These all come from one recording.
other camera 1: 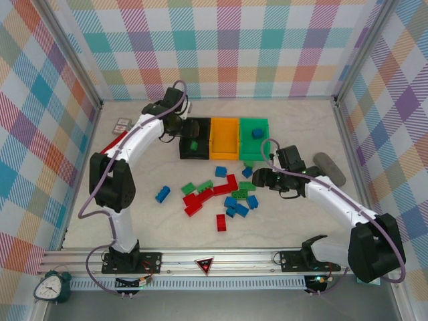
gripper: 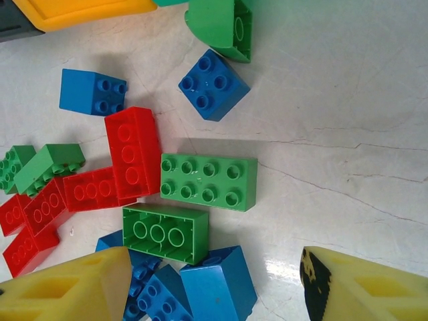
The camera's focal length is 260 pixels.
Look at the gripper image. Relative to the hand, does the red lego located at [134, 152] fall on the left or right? left
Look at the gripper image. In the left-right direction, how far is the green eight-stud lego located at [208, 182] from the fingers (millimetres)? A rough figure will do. 3 left
